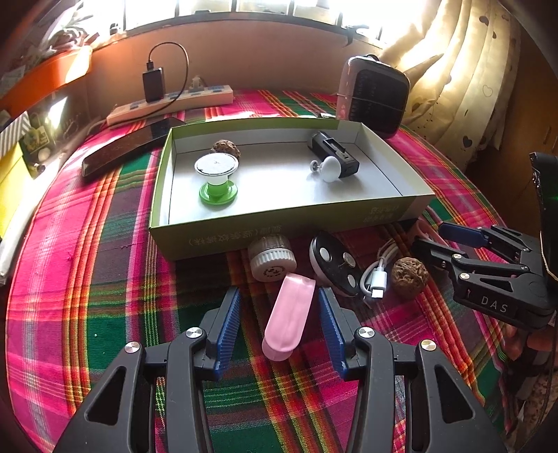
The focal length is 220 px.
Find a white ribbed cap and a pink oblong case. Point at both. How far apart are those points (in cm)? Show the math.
White ribbed cap: at (272, 260), depth ~ 11.5 cm
Pink oblong case: at (289, 313), depth ~ 10.1 cm
Gap in the image plane ~ 2.7 cm
Depth gap = 11.5 - 10.1 = 1.4 cm
Straight-line distance = sqrt(gap in the image plane**2 + depth gap**2) = sqrt(2.7**2 + 1.4**2) = 3.0 cm
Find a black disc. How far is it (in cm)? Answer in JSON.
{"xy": [334, 264], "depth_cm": 12.1}
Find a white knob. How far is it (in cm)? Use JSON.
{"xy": [330, 169], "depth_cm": 19.1}
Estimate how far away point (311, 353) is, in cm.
11.0
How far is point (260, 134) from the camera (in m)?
0.23
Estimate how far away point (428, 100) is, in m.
0.44
